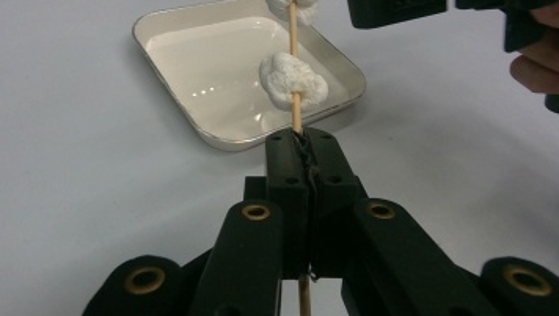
As far as I can tell, the spot at pixel (445, 247) is 22.0 centimeters from the camera.
As for the spot at pixel (404, 228) and the spot at pixel (457, 68), the farther away is the spot at pixel (457, 68).
Along the camera's viewing axis, the white tray at (168, 32) is 28.4 centimeters out.
Checking the spot at pixel (467, 222) against the spot at pixel (16, 235), the one with less depth is the spot at pixel (16, 235).
Measured from the camera, the spot at pixel (3, 209) is 17.2 centimeters away.
Measured from the camera, the spot at pixel (542, 153) is 30.0 centimeters away.
The spot at pixel (3, 209) and the white tray at (168, 32) sit about 18.2 centimeters from each other.
